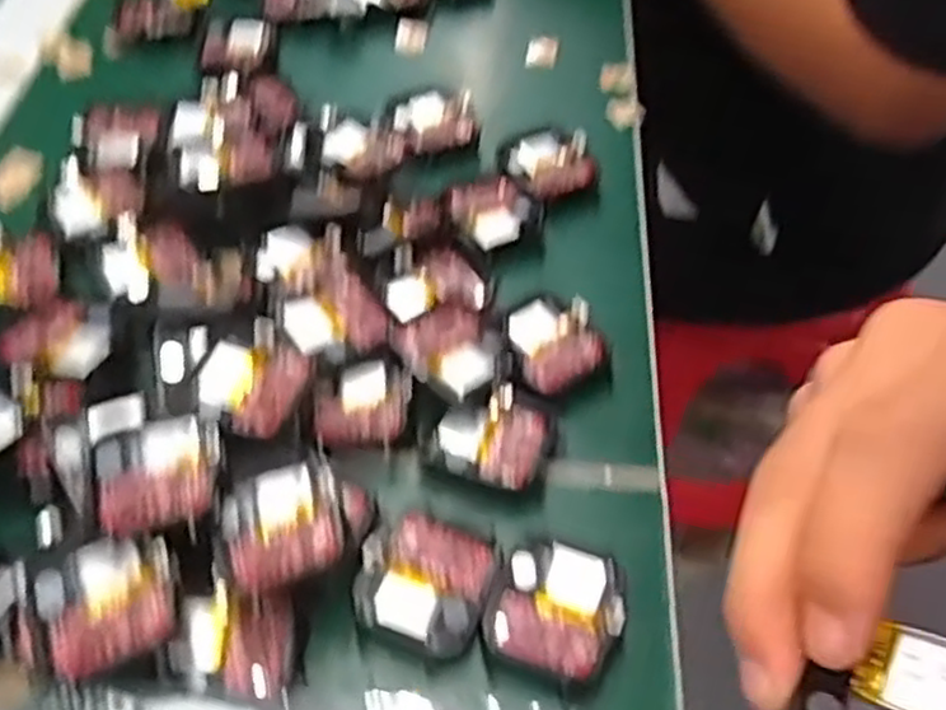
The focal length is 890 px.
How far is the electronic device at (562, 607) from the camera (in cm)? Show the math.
Edge pixels: (585, 549), (535, 679)
Real size ≈ 4.2 cm
Apparent size = sqrt((585 - 535)^2 + (679 - 549)^2) = 139 px
Depth = focal length * real size / apparent size = 890 * 4.2 / 139 = 26.9 cm
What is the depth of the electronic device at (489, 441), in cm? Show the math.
Edge pixels: (423, 446), (554, 446)
Real size ≈ 4.5 cm
Apparent size = 554 - 423 = 131 px
Depth = focal length * real size / apparent size = 890 * 4.5 / 131 = 30.6 cm
